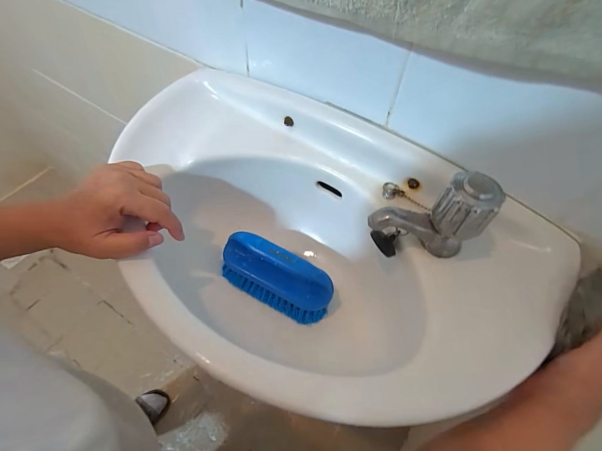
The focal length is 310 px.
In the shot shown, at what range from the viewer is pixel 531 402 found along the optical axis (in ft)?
0.824

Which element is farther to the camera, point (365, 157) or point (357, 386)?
point (365, 157)

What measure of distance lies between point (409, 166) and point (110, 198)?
1.007 feet

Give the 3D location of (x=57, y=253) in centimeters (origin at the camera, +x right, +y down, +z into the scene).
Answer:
(-114.1, 13.2, 147.3)

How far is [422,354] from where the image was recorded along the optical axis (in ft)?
0.888

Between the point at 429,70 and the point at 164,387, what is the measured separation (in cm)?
126.4

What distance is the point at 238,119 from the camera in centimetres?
42.5

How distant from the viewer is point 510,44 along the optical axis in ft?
0.675

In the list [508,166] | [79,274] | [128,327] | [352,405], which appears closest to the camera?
[352,405]

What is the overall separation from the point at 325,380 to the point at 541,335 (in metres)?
0.185

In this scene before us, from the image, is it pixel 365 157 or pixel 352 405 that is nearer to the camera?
pixel 352 405

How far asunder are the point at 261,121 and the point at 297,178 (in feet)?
0.298

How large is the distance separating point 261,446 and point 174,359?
0.445 m

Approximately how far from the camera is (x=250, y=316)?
38.6 centimetres

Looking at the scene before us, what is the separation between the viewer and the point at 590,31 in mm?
188

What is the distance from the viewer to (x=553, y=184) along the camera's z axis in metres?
0.311

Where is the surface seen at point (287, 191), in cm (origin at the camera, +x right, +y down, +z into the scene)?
(-1.8, -4.6, 42.7)

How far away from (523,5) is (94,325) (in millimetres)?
1588

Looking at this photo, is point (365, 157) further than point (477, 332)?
Yes

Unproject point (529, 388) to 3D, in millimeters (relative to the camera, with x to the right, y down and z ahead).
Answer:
(188, 134, 259)

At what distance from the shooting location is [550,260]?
0.282m

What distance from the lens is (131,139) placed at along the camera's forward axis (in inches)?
15.57

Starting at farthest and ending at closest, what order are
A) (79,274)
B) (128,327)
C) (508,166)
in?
(79,274), (128,327), (508,166)
